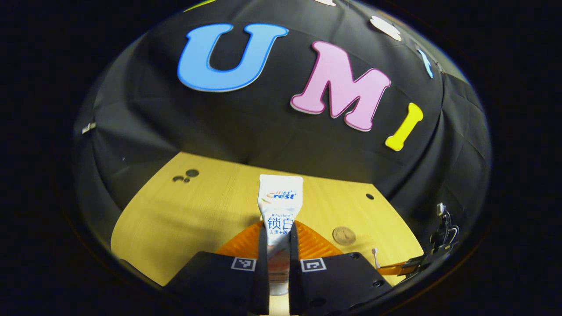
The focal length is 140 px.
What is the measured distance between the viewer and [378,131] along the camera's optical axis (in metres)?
0.494

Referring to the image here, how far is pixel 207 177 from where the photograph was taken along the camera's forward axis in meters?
0.455

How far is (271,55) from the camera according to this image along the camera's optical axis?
29.9 cm

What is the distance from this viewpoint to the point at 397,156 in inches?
23.23

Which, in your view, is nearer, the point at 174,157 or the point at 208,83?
the point at 208,83

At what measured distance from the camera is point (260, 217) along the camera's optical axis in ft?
1.188

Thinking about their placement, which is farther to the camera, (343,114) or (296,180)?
(343,114)

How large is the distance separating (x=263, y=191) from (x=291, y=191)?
0.027 meters

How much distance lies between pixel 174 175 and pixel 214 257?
1.547 feet

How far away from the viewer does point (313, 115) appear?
0.442 meters

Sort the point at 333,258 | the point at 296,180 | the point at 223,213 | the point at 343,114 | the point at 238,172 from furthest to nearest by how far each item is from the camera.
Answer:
the point at 238,172 → the point at 343,114 → the point at 223,213 → the point at 296,180 → the point at 333,258

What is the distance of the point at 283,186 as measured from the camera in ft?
0.450

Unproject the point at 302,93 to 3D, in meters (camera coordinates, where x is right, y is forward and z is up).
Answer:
(0.067, 0.387, 0.239)

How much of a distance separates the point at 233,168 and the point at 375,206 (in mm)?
691

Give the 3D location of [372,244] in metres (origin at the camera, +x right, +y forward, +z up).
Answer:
(0.317, 0.324, -0.323)

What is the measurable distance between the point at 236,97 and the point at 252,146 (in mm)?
218

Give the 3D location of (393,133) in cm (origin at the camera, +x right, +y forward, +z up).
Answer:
(54.0, 50.2, 15.1)

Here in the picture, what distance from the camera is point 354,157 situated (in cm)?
58.4

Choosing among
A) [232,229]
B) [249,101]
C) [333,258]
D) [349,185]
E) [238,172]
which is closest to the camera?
[333,258]

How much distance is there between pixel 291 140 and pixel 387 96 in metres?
0.458

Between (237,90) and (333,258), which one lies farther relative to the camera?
(237,90)

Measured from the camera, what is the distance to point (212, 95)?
0.364 m

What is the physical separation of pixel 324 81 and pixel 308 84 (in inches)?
2.13
